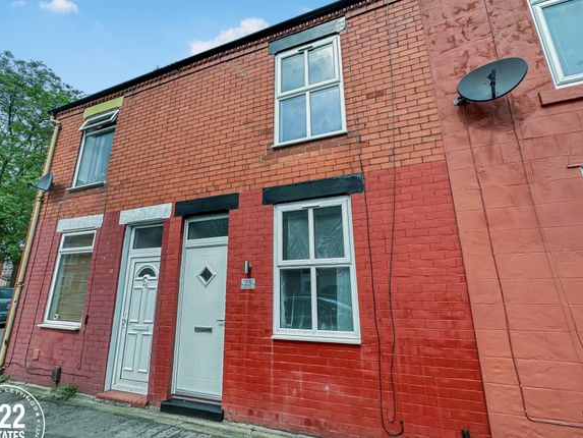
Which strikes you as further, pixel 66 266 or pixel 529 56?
pixel 66 266

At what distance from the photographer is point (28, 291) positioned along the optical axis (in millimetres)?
5746

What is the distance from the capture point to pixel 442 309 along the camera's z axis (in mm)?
2985

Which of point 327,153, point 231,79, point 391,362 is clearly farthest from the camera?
point 231,79

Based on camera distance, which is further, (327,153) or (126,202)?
(126,202)

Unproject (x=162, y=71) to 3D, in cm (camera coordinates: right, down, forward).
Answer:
(-275, -313, 583)

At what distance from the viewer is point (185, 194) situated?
4.80 metres

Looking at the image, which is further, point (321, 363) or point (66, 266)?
point (66, 266)

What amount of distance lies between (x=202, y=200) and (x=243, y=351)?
8.03ft

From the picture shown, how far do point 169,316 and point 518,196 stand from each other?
16.2ft

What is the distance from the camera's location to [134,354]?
15.4 feet

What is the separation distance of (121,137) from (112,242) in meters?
2.35

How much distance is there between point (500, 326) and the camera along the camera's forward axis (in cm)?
275

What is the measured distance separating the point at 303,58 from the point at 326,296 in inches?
156

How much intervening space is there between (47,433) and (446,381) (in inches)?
189

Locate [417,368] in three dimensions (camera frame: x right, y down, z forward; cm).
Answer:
(137, 162, 295)

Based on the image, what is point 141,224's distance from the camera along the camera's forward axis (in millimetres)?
5237

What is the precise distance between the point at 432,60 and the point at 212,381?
5502mm

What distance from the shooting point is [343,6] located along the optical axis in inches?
177

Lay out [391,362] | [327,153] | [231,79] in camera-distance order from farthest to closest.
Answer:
[231,79]
[327,153]
[391,362]

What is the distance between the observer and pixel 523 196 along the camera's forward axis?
2943 mm

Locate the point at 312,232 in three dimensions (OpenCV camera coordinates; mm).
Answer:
(301, 194, 3822)

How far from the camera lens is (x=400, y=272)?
3220 mm
